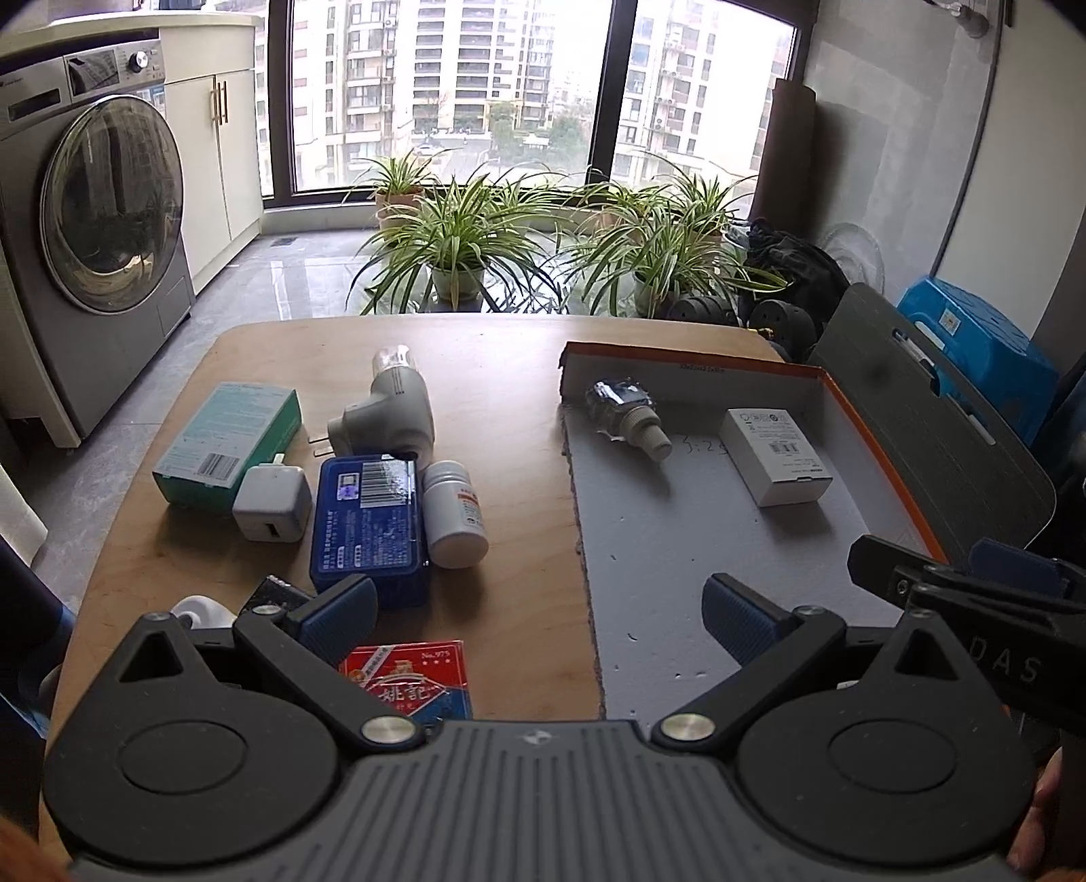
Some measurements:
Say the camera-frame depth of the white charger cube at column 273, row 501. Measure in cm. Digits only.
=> 25.0
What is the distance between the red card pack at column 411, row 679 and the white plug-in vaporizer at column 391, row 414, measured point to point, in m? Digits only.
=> 0.150
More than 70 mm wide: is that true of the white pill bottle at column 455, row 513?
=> No.
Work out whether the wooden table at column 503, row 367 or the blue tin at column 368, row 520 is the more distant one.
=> wooden table
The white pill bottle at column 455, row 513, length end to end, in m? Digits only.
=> 0.061
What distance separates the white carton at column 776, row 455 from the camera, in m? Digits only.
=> 0.316
